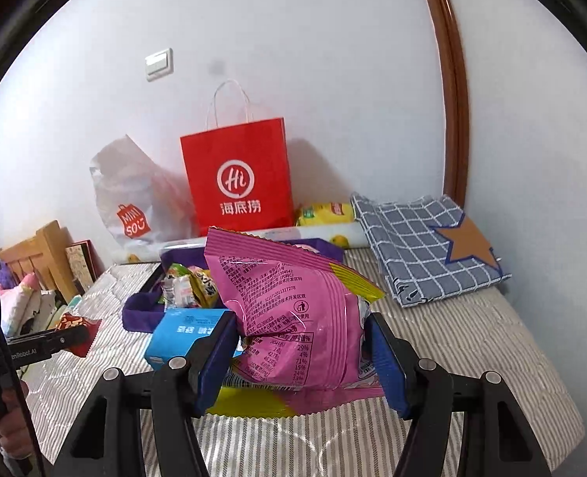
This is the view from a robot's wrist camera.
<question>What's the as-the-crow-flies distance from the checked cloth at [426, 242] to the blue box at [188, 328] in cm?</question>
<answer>43.2 centimetres</answer>
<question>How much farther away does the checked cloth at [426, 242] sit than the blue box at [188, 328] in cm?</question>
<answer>17.6 centimetres</answer>
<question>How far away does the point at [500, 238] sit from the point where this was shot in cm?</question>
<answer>41.3 centimetres</answer>
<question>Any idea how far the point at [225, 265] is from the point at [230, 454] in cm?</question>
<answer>20.0 centimetres</answer>
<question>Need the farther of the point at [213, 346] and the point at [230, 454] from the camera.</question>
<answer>The point at [230, 454]</answer>
